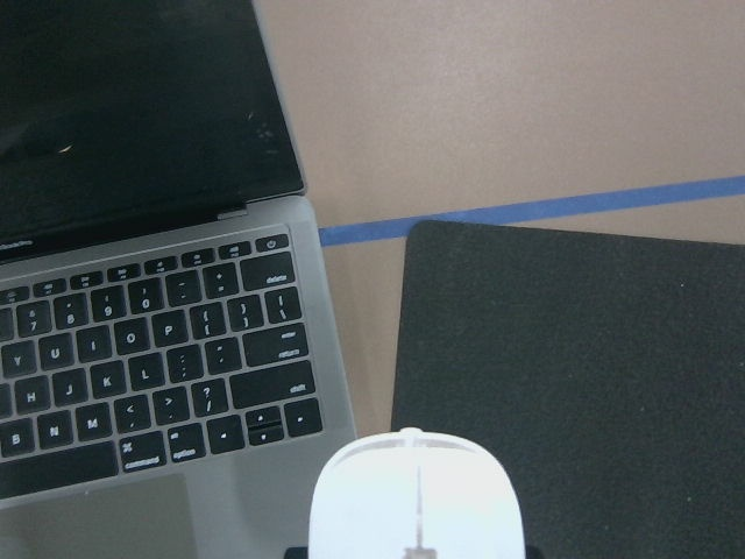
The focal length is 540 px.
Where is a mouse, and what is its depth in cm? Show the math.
Pixel: (408, 494)
Opposite edges: (313, 493), (515, 493)
Size in pixels = 515 - 313 = 202 px
True size ≈ 5.5 cm
Distance from the camera = focal length · true size / size in pixels = 540 · 5.5 / 202 = 14.7 cm
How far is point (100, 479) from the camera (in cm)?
26.4
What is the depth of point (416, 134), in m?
0.295
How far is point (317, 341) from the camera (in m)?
0.272
